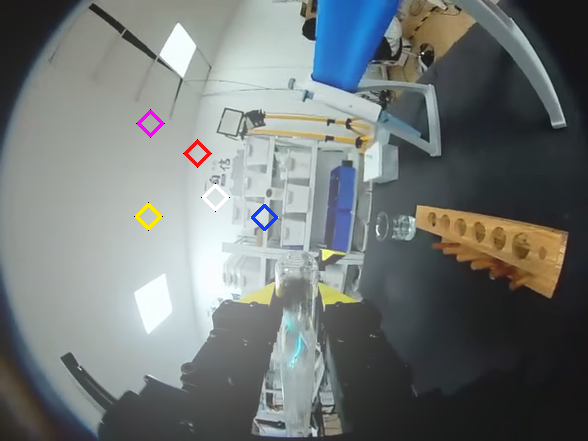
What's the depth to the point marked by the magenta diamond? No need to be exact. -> approximately 5 feet
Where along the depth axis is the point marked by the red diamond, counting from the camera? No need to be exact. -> approximately 8 feet
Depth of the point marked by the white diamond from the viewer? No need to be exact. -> approximately 8 feet
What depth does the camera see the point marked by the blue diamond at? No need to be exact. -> approximately 6 feet
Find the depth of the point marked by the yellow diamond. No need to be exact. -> approximately 5 feet
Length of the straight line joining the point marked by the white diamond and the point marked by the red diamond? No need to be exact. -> approximately 2 feet
